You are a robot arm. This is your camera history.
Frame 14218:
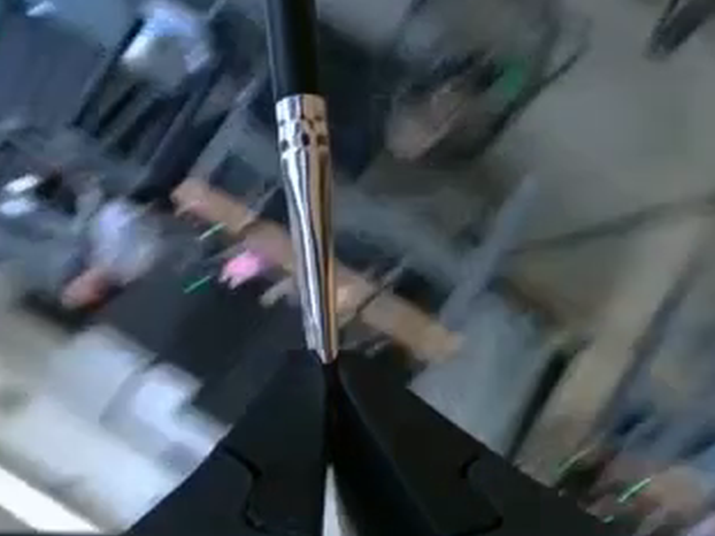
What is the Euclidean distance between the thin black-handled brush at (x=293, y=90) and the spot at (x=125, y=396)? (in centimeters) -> 383 cm
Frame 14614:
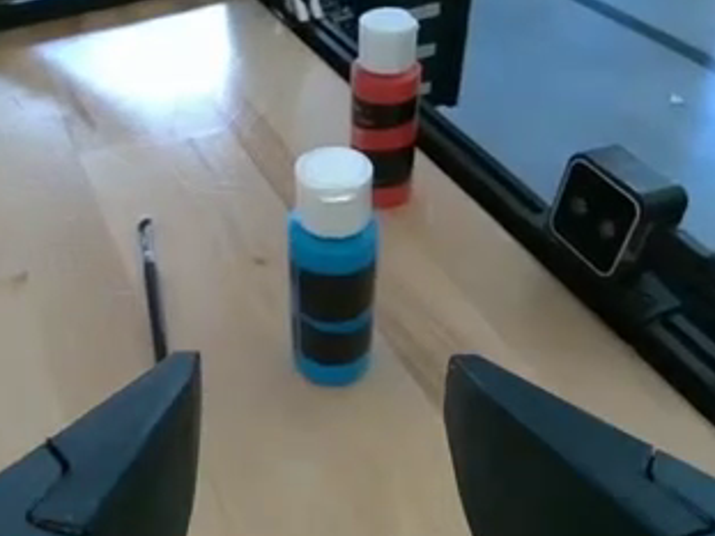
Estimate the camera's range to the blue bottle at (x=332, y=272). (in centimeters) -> 27 cm
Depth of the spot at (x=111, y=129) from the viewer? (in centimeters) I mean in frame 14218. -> 325 cm
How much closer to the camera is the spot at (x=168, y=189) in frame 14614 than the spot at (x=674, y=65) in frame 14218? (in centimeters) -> 162 cm
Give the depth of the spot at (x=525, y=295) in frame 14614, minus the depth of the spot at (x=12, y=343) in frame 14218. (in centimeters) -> -337 cm
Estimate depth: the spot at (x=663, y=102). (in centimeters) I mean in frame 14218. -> 221 cm
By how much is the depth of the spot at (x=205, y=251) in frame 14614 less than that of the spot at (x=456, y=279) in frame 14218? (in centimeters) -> 270 cm
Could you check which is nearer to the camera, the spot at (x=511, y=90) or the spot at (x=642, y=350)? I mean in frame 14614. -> the spot at (x=642, y=350)
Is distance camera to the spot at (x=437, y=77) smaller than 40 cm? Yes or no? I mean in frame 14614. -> no
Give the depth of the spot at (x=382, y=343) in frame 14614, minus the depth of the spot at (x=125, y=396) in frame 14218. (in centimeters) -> -335 cm
